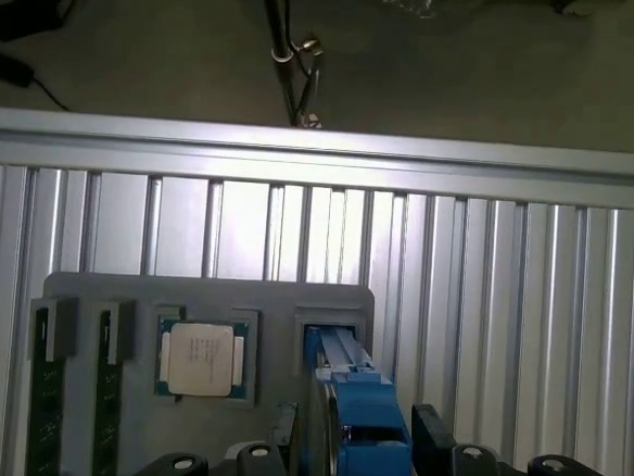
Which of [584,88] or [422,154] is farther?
[584,88]

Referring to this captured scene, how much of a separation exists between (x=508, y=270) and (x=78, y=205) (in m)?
0.280

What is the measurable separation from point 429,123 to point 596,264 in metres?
0.901

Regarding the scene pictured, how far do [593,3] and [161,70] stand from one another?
45.29 inches

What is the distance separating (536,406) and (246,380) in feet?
0.608

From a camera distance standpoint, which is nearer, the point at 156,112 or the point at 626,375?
the point at 626,375

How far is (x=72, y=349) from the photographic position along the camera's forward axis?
255 millimetres

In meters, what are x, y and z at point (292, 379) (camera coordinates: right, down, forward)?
(-0.015, 0.087, 0.259)

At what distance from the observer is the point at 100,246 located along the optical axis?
272 millimetres

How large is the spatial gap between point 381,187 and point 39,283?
227mm

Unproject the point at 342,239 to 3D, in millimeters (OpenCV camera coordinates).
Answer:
(16, 1, 275)

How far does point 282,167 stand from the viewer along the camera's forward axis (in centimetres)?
27.7

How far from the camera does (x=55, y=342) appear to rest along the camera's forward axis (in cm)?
23.9

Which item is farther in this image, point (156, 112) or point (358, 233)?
point (156, 112)

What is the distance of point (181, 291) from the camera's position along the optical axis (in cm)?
26.3

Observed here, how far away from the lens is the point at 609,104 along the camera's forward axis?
1.133 m

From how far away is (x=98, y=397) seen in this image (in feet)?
0.763

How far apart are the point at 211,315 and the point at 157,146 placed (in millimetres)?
115

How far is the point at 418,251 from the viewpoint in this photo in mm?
275

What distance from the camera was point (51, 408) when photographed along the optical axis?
247 mm

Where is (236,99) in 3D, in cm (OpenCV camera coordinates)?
(-20.8, -35.6, 110.8)
